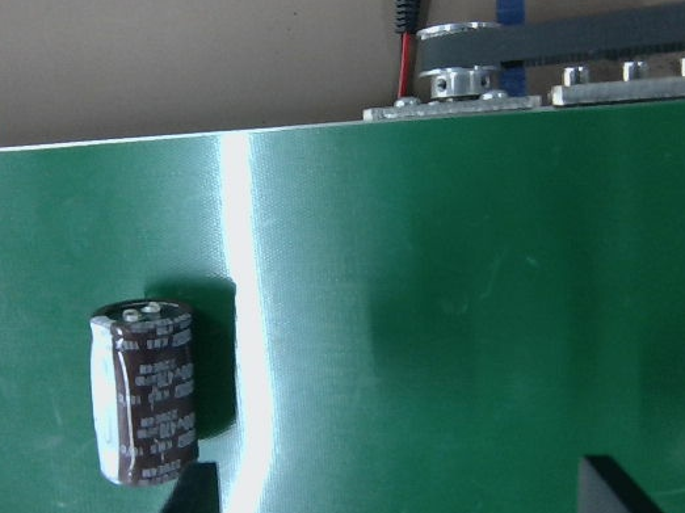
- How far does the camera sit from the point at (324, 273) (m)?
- 0.188 m
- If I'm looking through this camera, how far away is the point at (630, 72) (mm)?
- 158 mm
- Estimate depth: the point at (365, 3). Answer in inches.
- 9.1 in
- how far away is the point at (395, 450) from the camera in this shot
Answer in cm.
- 19.2 cm
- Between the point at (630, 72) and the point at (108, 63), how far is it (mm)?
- 213 mm
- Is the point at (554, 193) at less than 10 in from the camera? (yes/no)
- yes
